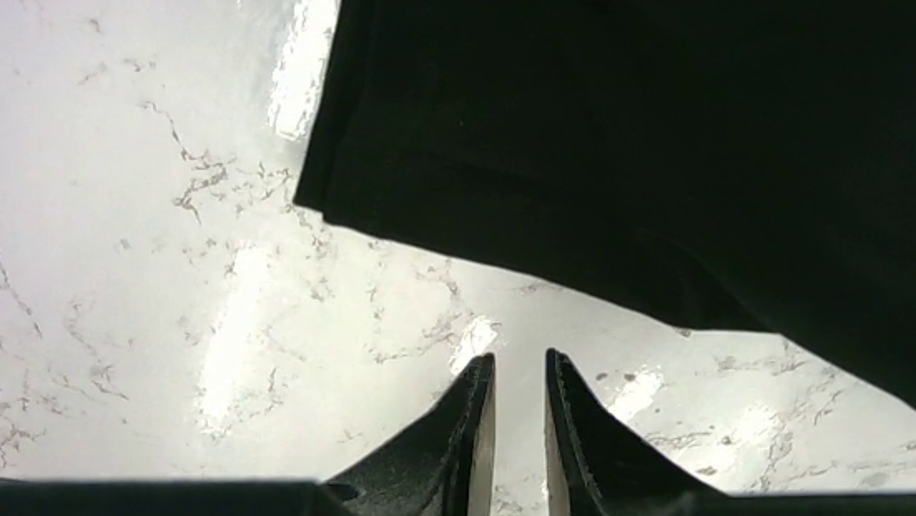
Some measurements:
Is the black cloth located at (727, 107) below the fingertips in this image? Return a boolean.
False
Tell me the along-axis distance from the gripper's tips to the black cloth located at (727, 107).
0.087 metres
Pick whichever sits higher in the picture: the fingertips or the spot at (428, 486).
The fingertips
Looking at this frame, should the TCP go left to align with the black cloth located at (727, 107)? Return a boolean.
False
